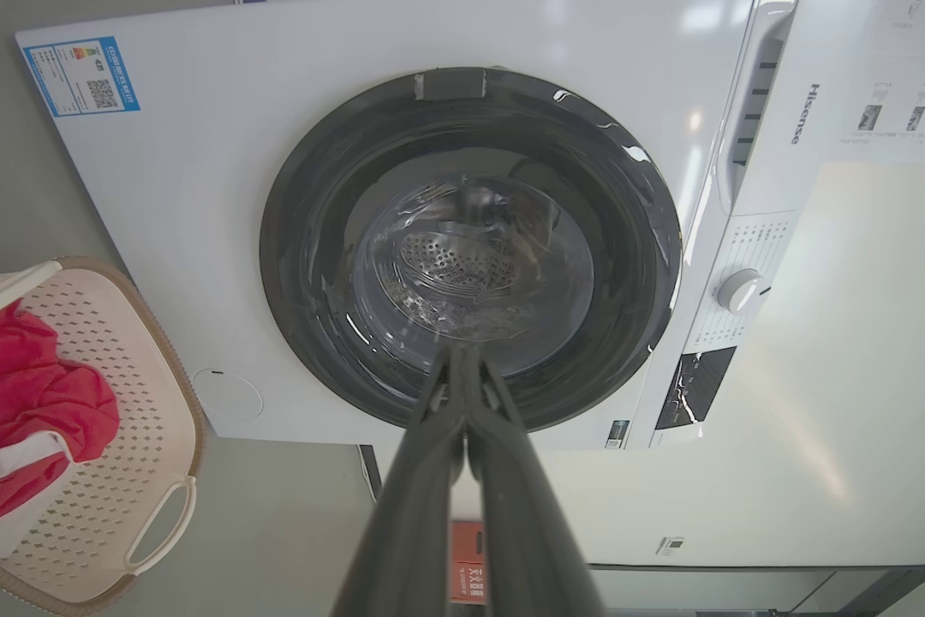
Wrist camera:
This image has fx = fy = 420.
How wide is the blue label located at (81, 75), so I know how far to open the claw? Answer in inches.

I'd say 2.9 in.

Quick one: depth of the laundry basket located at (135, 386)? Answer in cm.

The laundry basket located at (135, 386) sits about 49.6 cm away.

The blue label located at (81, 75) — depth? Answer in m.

It's roughly 0.436 m from the lens.

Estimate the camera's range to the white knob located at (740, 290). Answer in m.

The camera is 0.558 m from the white knob located at (740, 290).

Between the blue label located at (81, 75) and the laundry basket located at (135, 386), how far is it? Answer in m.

0.354 m

